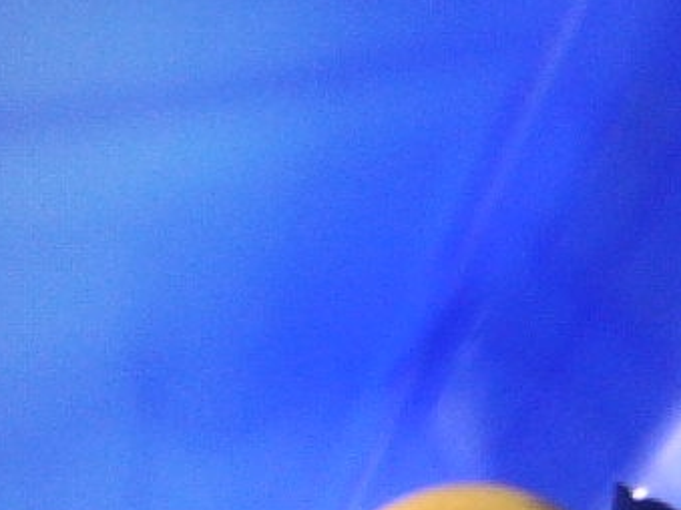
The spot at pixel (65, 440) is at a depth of 5.5 inches.
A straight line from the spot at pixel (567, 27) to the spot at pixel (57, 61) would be 2.8 inches long.
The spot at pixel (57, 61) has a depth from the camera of 4.0 inches.
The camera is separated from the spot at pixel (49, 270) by 4.6 inches.
